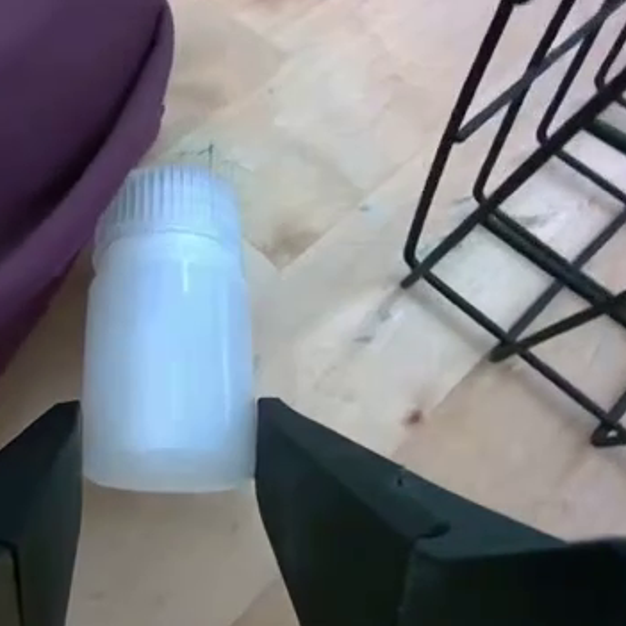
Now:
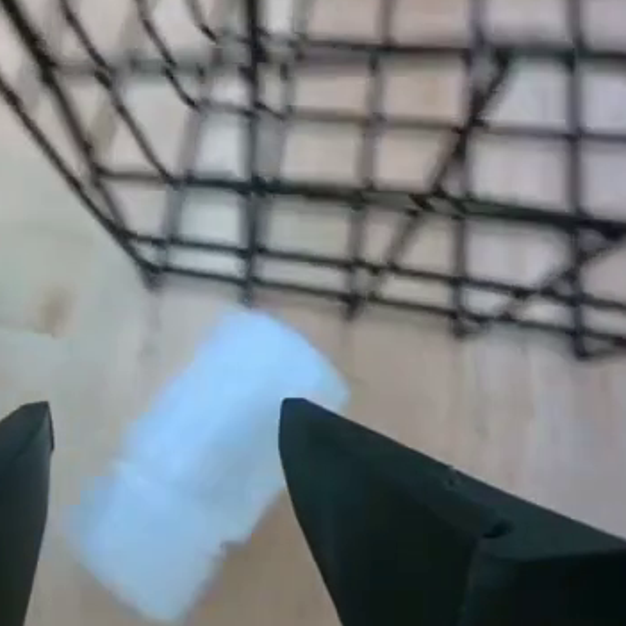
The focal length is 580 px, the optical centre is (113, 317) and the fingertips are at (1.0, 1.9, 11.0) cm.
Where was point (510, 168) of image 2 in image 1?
out of view
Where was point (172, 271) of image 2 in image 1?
[431, 282]
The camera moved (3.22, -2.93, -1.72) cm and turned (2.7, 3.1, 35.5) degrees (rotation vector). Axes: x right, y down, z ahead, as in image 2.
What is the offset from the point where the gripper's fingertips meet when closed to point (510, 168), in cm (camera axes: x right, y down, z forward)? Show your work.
Match in image 1: out of view, so can't triangulate
Depth ≈ 15.7 cm
Right of the camera ≈ 10.9 cm
Down from the camera ≈ -4.1 cm
Offset = (right, down, depth) - fingertips = (10.9, -4.1, 15.7) - (1.0, 1.9, 11.0) = (9.9, -6.0, 4.7) cm
Between the fingers? no
